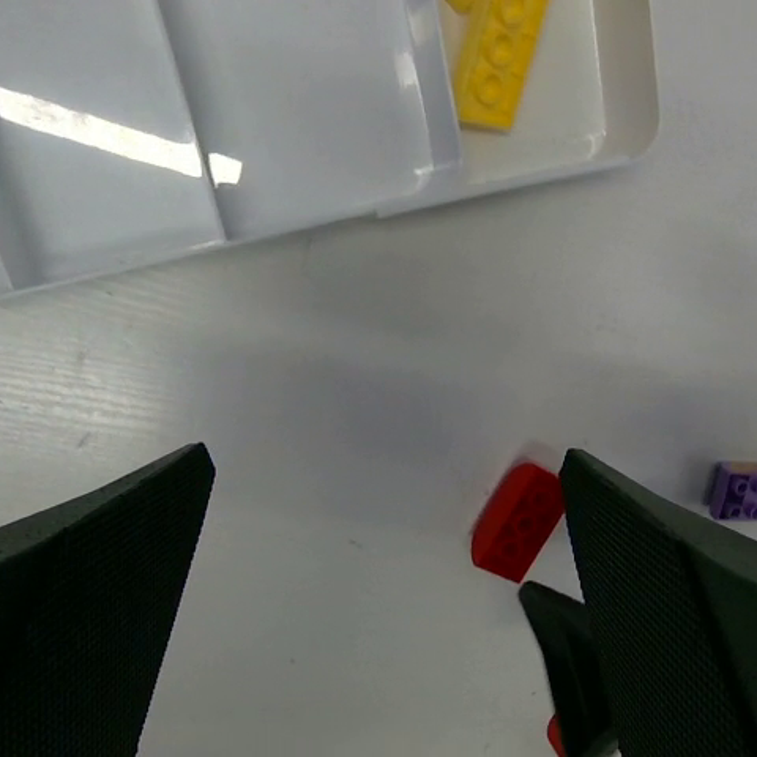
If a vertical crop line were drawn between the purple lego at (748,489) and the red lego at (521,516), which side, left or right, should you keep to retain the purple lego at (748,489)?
right
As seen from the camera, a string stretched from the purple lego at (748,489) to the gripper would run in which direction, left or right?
left
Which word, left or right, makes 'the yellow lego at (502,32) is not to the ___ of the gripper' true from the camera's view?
left
